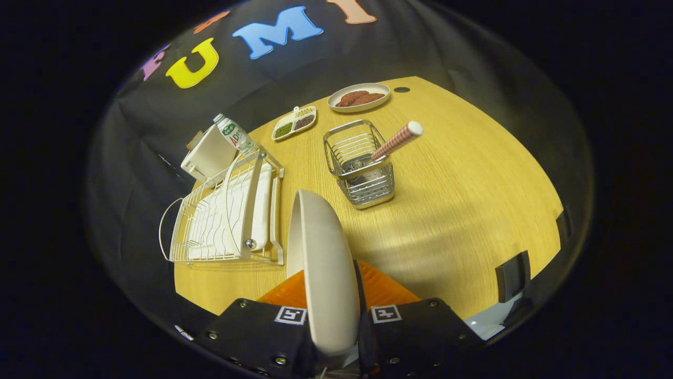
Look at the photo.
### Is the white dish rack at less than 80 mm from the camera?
No

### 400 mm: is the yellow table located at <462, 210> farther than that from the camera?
No

